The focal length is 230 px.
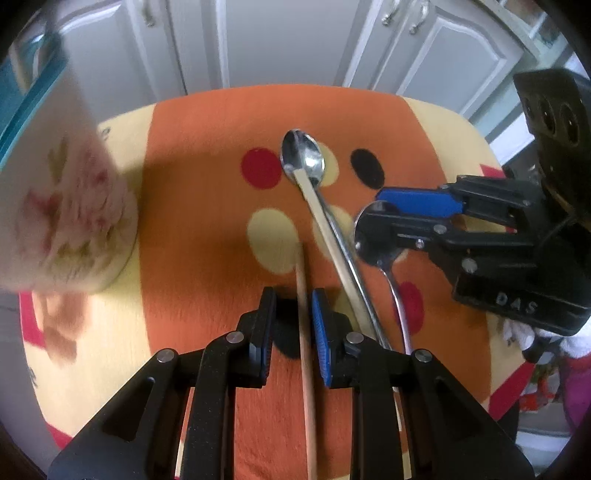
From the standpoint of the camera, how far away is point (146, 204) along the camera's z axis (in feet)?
0.439

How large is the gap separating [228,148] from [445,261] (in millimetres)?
155

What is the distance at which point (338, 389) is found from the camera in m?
0.115

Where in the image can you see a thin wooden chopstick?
(302, 295)

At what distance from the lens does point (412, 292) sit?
138 mm

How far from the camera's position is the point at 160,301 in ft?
0.387

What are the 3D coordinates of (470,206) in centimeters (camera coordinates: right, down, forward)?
(11.8, -2.3, 11.6)

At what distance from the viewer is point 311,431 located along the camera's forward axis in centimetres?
10.3

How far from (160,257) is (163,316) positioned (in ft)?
0.120

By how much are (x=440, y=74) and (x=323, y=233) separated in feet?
2.066

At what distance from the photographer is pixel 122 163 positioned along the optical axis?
5.52 inches

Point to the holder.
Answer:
(66, 207)

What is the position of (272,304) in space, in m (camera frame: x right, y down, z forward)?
(-0.009, 0.029, 0.103)

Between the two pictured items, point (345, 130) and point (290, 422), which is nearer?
point (290, 422)

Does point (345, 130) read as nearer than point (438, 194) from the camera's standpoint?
No

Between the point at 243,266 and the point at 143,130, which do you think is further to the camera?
the point at 143,130

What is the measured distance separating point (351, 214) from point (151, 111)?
202 millimetres

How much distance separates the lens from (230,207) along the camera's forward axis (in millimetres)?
140

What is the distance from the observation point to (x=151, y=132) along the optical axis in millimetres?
151
